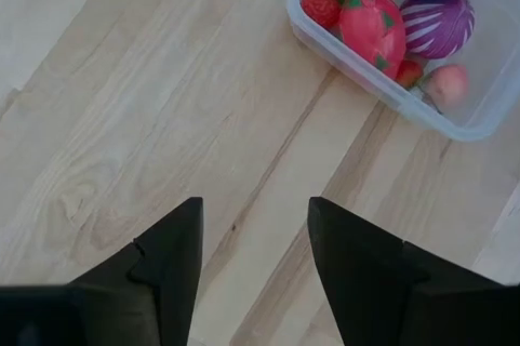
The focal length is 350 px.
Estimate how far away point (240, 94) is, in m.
0.274
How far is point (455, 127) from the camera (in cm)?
23.3
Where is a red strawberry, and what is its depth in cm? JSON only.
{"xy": [321, 7], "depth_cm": 25.0}
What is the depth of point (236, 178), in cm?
27.0
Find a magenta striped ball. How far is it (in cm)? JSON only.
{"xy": [438, 21], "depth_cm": 24.3}
